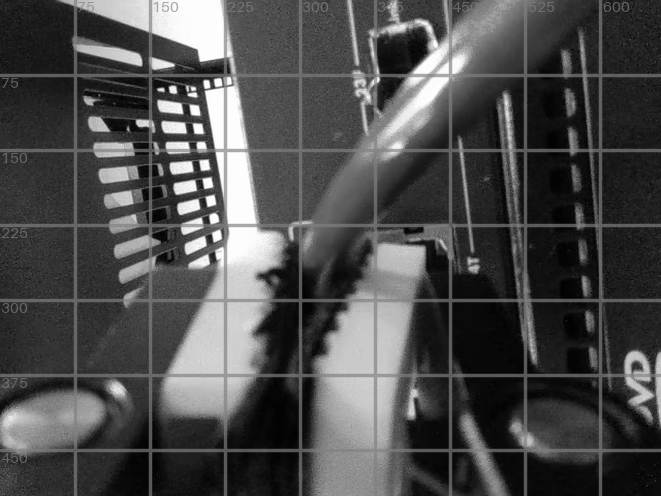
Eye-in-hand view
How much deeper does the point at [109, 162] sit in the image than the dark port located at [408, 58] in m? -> 0.258 m
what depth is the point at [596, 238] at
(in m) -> 0.100 m
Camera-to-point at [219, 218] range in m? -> 0.547 m
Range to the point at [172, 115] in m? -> 0.475 m
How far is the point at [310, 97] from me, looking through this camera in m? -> 0.115 m
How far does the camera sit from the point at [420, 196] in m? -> 0.115 m
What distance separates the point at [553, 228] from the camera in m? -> 0.101 m
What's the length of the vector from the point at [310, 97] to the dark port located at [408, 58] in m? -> 0.019 m
